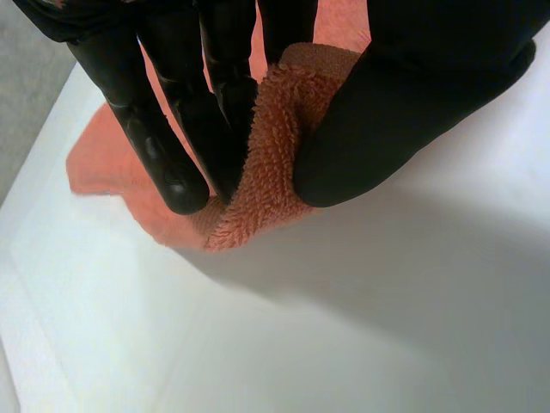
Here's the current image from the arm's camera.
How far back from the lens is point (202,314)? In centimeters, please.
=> Around 19.3cm
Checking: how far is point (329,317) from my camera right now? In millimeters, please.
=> Around 146mm
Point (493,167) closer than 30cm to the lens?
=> Yes
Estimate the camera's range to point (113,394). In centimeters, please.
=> Around 22.0cm
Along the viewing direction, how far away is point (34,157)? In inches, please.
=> Around 20.9in
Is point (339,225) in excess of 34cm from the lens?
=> No
